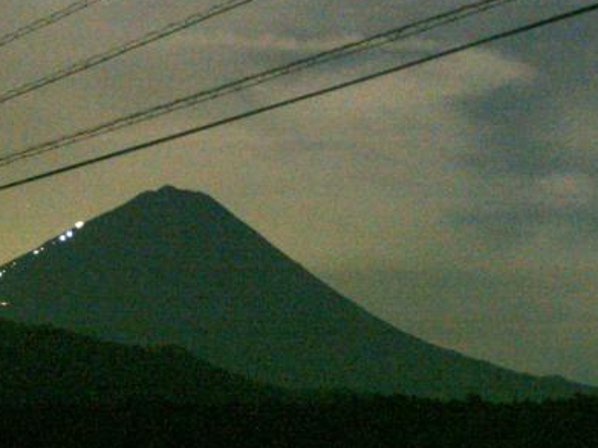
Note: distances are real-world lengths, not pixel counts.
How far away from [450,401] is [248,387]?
42.1 meters

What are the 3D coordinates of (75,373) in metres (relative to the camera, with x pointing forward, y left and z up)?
(69.74, 10.88, -7.30)

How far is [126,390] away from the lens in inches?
2618

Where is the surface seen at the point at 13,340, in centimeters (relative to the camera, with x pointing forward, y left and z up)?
(7468, 1491, -606)

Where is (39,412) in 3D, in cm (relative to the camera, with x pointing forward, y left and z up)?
(3660, 665, -481)

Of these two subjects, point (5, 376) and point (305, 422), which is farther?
point (5, 376)

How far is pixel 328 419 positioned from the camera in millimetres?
31466

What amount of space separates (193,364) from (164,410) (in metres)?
40.4

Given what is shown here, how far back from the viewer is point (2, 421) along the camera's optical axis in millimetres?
37399

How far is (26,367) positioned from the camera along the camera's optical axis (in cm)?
7092

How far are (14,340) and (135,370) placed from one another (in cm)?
782

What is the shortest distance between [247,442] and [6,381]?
38.6m

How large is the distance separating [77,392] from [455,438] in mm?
39704

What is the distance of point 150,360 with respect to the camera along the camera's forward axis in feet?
239

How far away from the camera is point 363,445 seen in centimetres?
3088

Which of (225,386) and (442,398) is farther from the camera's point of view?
(225,386)

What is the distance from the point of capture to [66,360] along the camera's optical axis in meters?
72.1

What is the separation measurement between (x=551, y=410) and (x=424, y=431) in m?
3.10

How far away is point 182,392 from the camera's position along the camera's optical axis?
2657 inches

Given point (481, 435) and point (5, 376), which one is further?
point (5, 376)

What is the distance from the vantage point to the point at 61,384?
68.2 m
